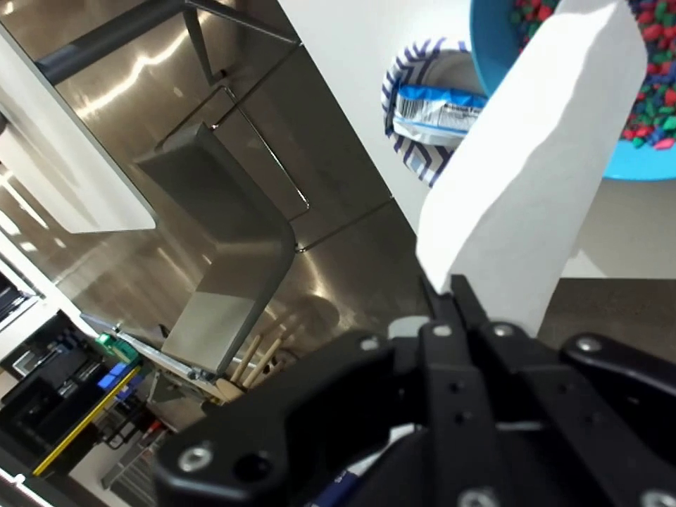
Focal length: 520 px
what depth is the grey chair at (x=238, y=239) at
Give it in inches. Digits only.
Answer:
51.0
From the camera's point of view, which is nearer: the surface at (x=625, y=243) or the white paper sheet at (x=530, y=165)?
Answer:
white paper sheet at (x=530, y=165)
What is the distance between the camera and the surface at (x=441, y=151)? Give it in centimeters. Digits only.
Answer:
45.2
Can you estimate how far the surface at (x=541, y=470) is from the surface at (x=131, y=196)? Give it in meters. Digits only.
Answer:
1.123
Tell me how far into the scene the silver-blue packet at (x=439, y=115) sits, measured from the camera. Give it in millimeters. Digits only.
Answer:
395
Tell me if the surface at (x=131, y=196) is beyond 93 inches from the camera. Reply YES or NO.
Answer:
NO.
